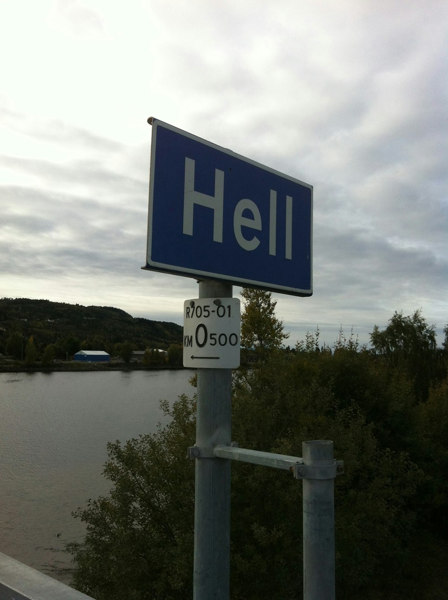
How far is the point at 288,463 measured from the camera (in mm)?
1799

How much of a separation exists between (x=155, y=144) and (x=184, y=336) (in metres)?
0.86

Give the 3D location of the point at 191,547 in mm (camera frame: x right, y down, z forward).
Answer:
(-591, 4563, 9609)

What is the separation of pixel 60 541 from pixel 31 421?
83.6ft

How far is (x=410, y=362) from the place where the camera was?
34.1m

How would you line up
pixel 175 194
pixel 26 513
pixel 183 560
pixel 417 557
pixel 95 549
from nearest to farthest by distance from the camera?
pixel 175 194 → pixel 183 560 → pixel 95 549 → pixel 417 557 → pixel 26 513

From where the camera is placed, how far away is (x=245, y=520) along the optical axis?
10180 mm

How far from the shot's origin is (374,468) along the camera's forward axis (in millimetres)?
12812

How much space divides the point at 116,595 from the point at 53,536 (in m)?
13.2

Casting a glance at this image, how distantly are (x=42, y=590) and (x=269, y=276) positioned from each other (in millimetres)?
1674

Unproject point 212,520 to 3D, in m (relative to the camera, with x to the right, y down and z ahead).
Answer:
(-0.05, 0.93, 2.20)

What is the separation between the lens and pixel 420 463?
1738cm

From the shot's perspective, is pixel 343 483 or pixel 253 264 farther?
pixel 343 483

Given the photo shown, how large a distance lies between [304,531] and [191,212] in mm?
1308

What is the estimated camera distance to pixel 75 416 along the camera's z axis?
155 ft

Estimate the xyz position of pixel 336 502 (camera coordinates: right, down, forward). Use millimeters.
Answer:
(2510, 4540, 11648)

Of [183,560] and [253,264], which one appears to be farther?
[183,560]

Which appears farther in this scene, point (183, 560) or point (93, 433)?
point (93, 433)

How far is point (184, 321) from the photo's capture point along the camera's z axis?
2.44 meters

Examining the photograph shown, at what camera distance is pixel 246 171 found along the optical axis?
8.07ft

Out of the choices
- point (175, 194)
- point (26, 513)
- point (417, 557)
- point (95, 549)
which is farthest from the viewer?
point (26, 513)

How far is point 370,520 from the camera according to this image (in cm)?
1156

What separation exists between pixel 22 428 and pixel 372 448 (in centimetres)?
3616
